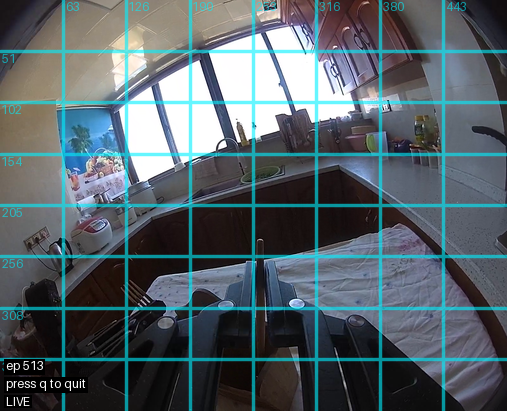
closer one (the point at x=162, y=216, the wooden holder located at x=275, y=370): The wooden holder located at x=275, y=370
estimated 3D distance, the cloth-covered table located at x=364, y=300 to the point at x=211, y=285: 36.3 centimeters
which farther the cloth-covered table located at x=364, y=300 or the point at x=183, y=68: The point at x=183, y=68
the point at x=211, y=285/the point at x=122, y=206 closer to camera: The point at x=211, y=285
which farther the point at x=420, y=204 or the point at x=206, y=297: The point at x=420, y=204
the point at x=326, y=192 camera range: 116.6 centimeters
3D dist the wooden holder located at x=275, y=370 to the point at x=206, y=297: 9.6 centimeters
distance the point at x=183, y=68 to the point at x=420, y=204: 233.2 centimeters
